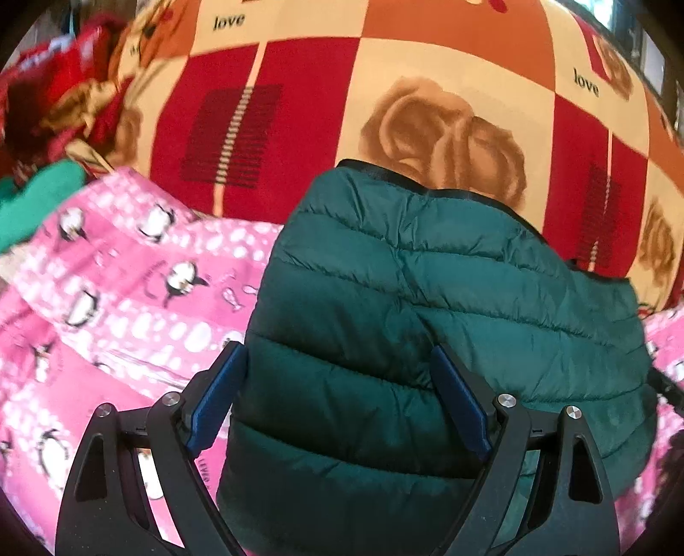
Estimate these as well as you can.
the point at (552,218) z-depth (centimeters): 24.1
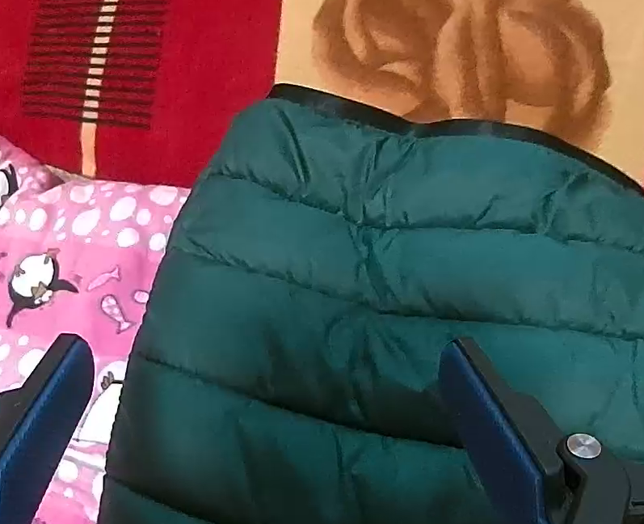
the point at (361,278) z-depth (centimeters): 17.0
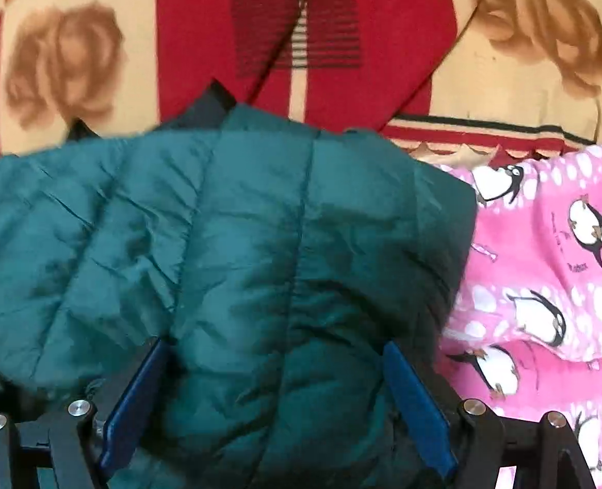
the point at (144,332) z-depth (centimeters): 10.7
